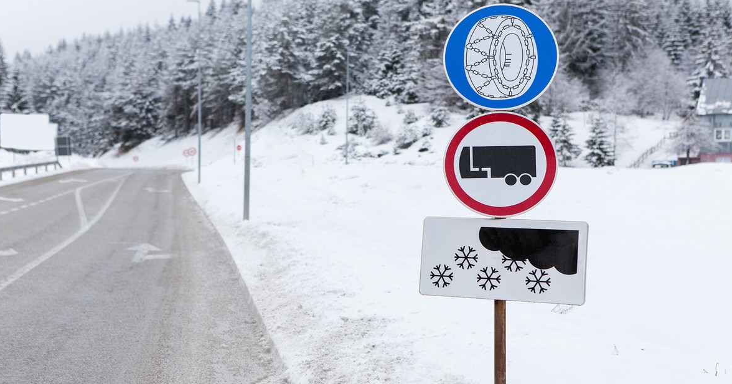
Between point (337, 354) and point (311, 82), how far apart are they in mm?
66567

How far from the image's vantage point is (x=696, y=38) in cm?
7943

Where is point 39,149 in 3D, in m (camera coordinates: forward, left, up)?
(46.66, 28.73, 3.78)

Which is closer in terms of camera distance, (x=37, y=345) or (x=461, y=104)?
(x=37, y=345)

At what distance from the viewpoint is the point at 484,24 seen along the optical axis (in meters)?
3.30

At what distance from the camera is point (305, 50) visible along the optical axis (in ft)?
236

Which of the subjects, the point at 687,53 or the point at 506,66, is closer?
the point at 506,66

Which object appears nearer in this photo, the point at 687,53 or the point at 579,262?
the point at 579,262

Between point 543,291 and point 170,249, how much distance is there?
10.1 m

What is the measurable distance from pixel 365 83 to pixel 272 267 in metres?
62.1

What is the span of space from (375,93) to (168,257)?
58.0 m

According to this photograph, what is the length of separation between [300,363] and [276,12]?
76.6 meters

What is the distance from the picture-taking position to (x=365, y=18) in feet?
247

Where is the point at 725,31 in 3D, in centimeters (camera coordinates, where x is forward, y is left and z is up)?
(7942, -5394, 2410)

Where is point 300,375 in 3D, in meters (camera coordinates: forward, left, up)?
(4.58, 0.56, -1.59)

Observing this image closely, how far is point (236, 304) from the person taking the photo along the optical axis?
24.1 ft

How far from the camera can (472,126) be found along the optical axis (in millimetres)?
3173

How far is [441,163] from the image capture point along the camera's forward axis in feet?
130

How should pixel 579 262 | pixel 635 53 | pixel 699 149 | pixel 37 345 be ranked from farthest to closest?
pixel 635 53 → pixel 699 149 → pixel 37 345 → pixel 579 262

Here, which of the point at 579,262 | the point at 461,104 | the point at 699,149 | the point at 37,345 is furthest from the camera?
the point at 461,104

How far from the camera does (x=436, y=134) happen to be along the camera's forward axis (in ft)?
156

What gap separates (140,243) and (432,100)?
45.6 metres

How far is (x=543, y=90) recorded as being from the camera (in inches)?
124
